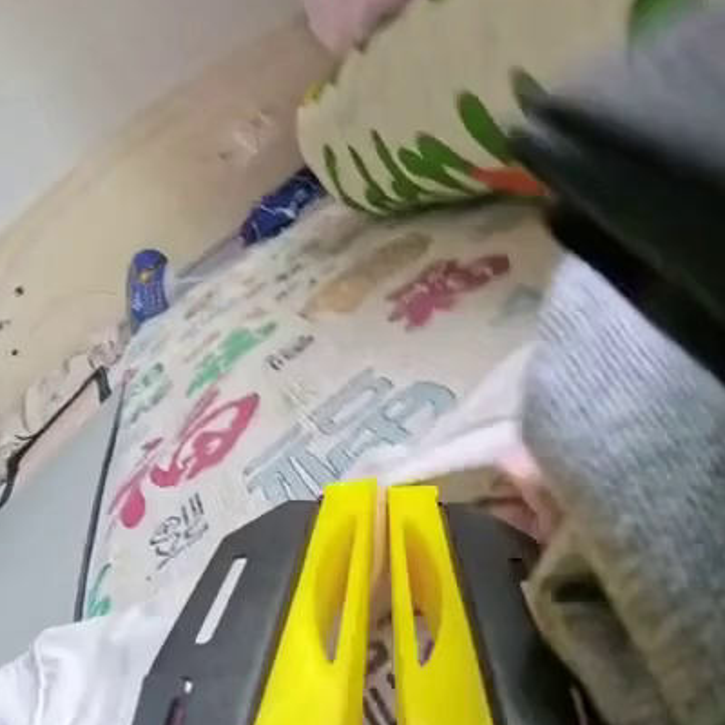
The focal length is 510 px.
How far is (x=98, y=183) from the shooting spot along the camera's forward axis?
196.7 cm

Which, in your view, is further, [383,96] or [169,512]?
[383,96]

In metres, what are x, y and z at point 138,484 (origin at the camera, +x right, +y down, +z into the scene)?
(-0.276, 0.138, 0.582)

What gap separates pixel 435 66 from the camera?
53.0 centimetres

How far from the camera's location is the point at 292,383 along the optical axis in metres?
0.566

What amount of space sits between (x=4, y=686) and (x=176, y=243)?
193.3cm

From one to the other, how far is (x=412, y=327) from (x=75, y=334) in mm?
1939

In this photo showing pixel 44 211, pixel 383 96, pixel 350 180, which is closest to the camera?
pixel 383 96

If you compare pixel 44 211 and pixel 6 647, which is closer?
pixel 6 647

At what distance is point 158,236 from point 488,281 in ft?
6.138

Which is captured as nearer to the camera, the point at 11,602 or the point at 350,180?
the point at 11,602

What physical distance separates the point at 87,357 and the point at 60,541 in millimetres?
1309

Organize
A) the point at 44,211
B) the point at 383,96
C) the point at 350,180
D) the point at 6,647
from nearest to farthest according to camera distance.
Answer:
the point at 6,647 → the point at 383,96 → the point at 350,180 → the point at 44,211

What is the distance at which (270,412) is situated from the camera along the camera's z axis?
533 mm

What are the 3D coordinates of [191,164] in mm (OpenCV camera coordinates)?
(-700, -850, 2056)

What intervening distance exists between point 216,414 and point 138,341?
120.5 centimetres

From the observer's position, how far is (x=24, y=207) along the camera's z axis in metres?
1.896

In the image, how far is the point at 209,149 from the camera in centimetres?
206.7

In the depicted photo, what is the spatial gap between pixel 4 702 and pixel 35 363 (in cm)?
196.8

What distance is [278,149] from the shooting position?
7.025 feet

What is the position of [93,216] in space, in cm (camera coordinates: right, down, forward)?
(-109.5, -65.1, 197.6)

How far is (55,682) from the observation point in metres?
0.344

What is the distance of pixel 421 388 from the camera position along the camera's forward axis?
1.338ft
